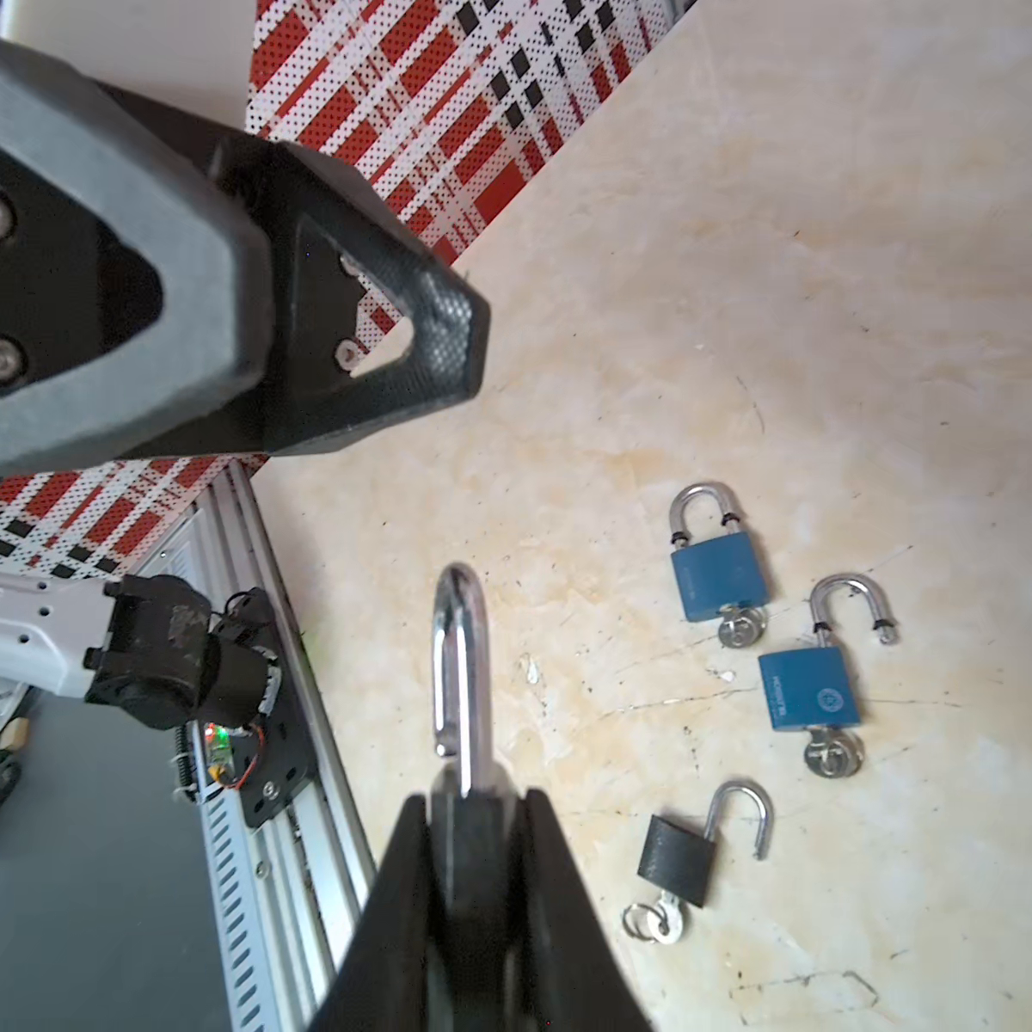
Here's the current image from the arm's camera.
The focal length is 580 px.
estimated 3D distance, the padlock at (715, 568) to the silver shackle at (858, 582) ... 6.8 cm.
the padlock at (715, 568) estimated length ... 10.1 cm.
